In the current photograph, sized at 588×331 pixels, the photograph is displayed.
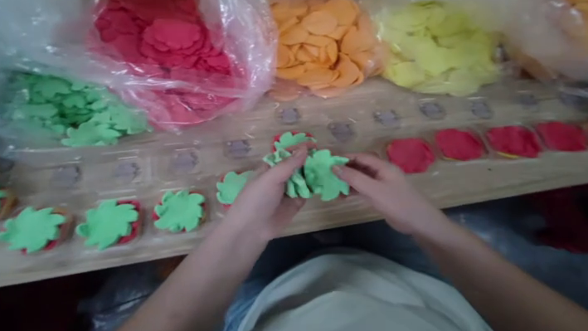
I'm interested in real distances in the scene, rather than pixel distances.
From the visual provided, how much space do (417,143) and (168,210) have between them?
37.2 centimetres

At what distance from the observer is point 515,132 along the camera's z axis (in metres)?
0.421

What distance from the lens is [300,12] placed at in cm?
37.6

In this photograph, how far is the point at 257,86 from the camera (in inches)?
13.25

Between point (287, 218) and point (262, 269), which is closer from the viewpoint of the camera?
point (287, 218)

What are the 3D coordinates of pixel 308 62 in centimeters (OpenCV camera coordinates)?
(2.6, -23.0, 40.5)

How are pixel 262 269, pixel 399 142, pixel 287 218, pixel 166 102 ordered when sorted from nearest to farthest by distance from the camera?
pixel 287 218 → pixel 166 102 → pixel 399 142 → pixel 262 269

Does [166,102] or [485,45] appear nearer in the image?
[166,102]

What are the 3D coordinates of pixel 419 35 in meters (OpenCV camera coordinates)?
(0.233, -0.312, 0.422)

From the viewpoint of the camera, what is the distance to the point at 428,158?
40.5cm

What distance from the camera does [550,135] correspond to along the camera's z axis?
42.5 centimetres

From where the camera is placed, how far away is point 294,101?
0.447m

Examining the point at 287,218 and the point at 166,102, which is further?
the point at 166,102

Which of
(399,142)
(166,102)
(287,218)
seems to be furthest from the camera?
(399,142)

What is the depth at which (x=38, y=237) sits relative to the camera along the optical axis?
14.07 inches

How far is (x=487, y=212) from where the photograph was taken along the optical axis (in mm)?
1167

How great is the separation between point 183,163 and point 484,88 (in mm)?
540

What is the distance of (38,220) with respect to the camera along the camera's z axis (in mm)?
360

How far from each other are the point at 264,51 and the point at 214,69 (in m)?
0.120

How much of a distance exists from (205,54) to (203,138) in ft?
0.589

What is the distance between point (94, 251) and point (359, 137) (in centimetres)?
40.8

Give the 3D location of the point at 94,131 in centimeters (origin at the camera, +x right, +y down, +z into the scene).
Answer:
(-30.4, -6.6, 38.3)

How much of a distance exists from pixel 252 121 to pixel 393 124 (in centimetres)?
23.7
